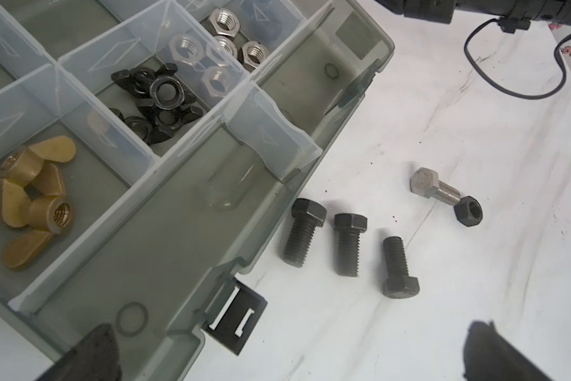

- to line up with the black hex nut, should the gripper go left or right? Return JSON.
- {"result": "right"}
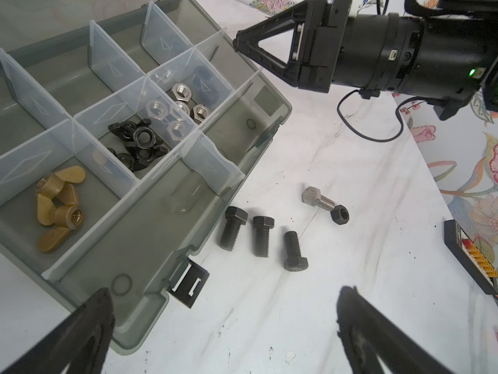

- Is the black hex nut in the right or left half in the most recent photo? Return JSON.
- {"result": "right"}
